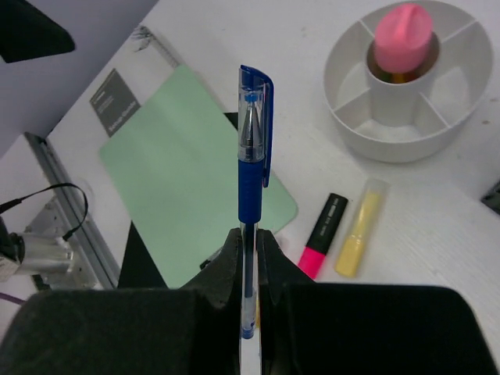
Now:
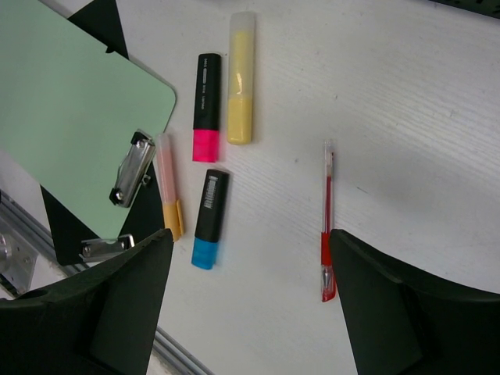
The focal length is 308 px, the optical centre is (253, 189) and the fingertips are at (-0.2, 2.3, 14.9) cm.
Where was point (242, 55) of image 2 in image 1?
[369, 210]
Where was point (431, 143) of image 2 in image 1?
out of view
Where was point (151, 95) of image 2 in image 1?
[275, 202]
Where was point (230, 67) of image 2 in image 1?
[356, 214]
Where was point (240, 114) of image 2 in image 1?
[354, 253]
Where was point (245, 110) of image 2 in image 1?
[359, 252]
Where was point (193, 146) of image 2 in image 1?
[300, 259]
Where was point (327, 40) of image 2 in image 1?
[440, 227]
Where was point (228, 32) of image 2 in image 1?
[362, 188]
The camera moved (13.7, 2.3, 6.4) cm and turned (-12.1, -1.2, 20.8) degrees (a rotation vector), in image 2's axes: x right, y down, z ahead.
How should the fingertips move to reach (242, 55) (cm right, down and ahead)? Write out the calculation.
Match in image 1: (369, 210)
Lens distortion: small
Without the rotation = (369, 210) rotated by (12.1, 1.2, -20.8) degrees = (367, 101)
Parallax in x = 367 - 242 = 125 px
Pixels from centre = 367 - 253 = 114 px
Depth = (focal length · move right - pixels from centre · move ahead) / parallax = (308 · 13.7 - 114 · 6.4) / 125 = (4219.6 - 729.6) / 125 = 3490 / 125 = 27.9 cm
Right of the camera = (x - centre x) · depth / focal length = (242 - 253) · 27.9 / 308 = -1.0 cm
Down from the camera = (y - centre y) · depth / focal length = (55 - 189) · 27.9 / 308 = -12.1 cm
Offset = (right, down, depth) - fingertips = (-1.0, -12.1, 27.9) - (-0.2, 2.3, 14.9) = (-0.8, -14.4, 13.0) cm
Between the fingers? no
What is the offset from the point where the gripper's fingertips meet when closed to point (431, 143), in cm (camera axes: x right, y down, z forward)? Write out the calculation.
Match in image 1: out of view, so can't triangulate
Estimated depth ≈ 23.5 cm
Right of the camera = (x - centre x) · depth / focal length = (431 - 253) · 23.5 / 308 = 13.6 cm
Down from the camera = (y - centre y) · depth / focal length = (143 - 189) · 23.5 / 308 = -3.5 cm
Offset = (right, down, depth) - fingertips = (13.6, -3.5, 23.5) - (-0.2, 2.3, 14.9) = (13.8, -5.8, 8.6) cm
Between the fingers? no
